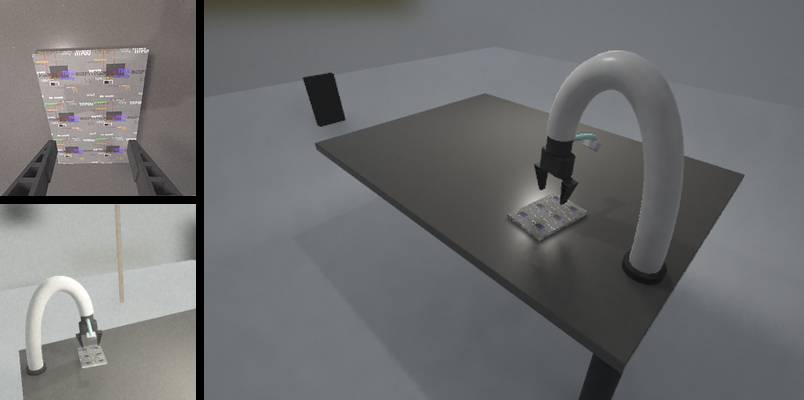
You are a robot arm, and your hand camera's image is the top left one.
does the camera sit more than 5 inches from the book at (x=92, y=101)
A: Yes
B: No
A
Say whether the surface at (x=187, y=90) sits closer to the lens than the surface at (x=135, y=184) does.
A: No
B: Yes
B
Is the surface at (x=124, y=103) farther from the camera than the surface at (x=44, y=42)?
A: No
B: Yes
B
